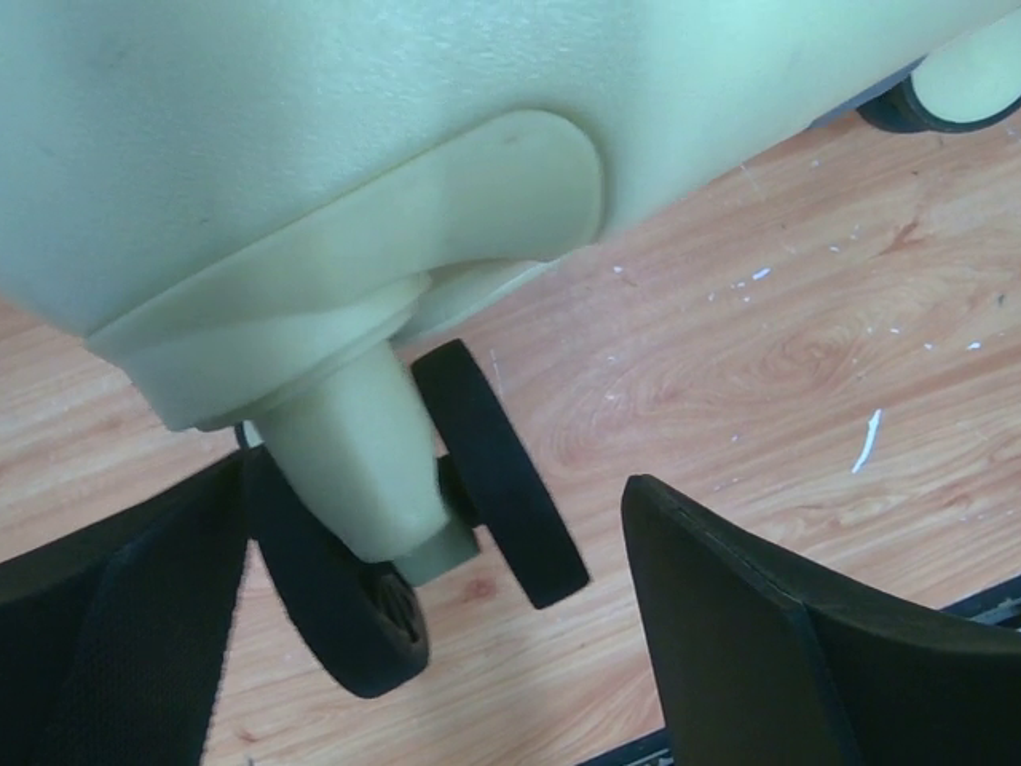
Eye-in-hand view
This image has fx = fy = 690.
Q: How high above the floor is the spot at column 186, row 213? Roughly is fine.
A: 8 inches
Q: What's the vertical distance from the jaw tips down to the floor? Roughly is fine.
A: 6 inches
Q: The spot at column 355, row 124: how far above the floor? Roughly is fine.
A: 8 inches
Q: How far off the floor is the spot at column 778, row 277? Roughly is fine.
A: 0 inches
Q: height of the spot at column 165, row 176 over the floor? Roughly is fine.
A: 8 inches
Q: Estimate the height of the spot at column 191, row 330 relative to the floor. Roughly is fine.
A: 8 inches
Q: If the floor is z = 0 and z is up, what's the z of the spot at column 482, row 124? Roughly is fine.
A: 8 inches
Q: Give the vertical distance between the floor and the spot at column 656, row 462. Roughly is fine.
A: 0 inches
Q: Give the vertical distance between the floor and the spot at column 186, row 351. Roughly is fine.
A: 8 inches
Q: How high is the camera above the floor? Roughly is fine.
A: 12 inches
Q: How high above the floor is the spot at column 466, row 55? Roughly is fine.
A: 8 inches
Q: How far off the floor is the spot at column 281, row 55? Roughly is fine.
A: 8 inches
